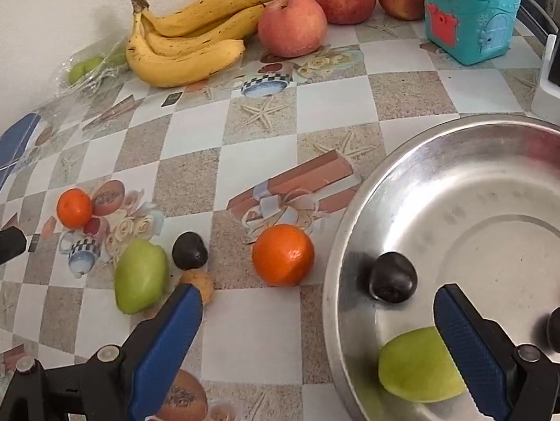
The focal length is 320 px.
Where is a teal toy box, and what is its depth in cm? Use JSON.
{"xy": [472, 10], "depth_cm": 21.0}
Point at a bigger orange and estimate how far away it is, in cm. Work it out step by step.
Pixel: (283, 255)
Edges: (282, 223), (282, 287)
Size in the image = 287 - 223 = 64 px
Actual size ≈ 3.5 cm
Distance from the camera = focal length × actual size / size in the image = 320 × 3.5 / 64 = 17.5 cm
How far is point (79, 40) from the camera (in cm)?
38.5
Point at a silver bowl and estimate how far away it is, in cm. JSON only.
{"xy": [501, 154], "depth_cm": 19.4}
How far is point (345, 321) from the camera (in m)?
0.150
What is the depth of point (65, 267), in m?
0.236
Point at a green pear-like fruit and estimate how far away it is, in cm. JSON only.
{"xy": [141, 276], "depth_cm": 18.0}
